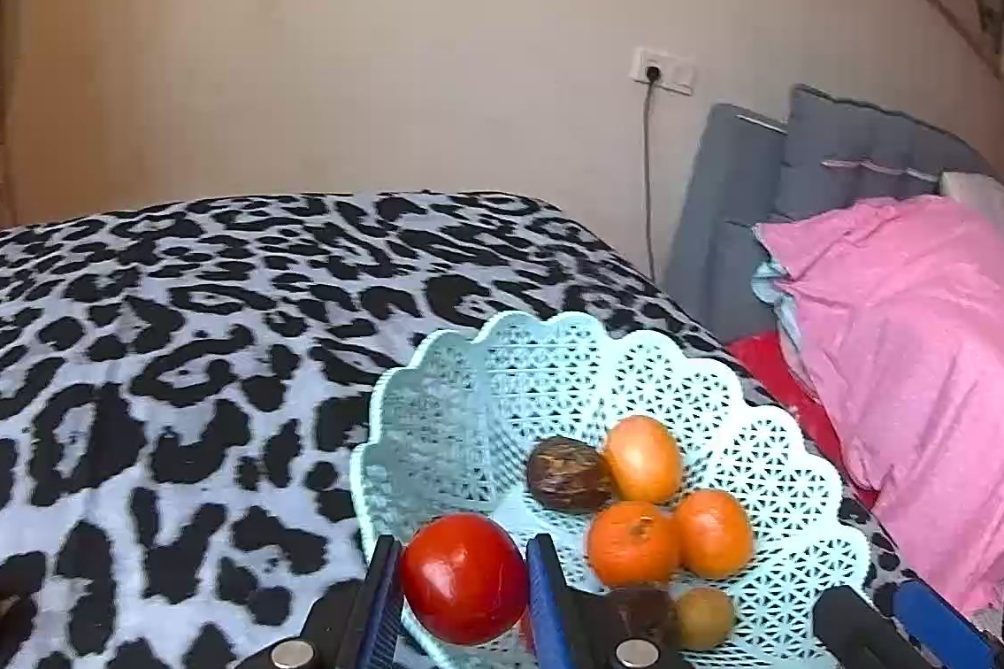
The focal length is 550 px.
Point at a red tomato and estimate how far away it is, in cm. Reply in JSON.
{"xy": [463, 578], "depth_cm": 11.0}
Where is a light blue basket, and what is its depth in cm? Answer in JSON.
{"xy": [780, 448], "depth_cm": 24.2}
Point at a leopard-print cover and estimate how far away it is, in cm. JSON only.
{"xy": [115, 402], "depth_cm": 23.8}
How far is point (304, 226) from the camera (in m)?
0.42
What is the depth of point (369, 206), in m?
0.46
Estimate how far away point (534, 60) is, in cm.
101.6
